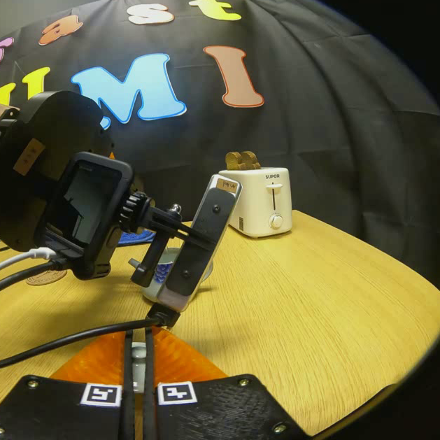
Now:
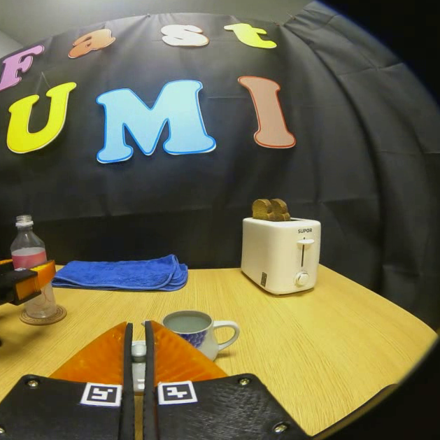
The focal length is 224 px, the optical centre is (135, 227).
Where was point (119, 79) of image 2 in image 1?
[90, 59]
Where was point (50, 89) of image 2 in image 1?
[25, 75]
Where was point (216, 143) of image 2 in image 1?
[186, 106]
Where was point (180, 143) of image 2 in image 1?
[152, 109]
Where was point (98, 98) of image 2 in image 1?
[73, 78]
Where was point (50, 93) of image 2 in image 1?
[25, 79]
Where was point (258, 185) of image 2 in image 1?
[231, 141]
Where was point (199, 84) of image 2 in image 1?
[167, 57]
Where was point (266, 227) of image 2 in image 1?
[237, 176]
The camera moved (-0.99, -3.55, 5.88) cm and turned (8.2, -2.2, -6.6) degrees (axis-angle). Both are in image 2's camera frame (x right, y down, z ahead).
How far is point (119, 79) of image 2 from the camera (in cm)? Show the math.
Match in image 1: (90, 59)
Lens distortion: too large to triangulate
Estimated depth ~ 62.0 cm
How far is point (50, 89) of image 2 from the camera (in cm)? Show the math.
Match in image 1: (25, 75)
Lens distortion: too large to triangulate
Estimated depth ~ 66.7 cm
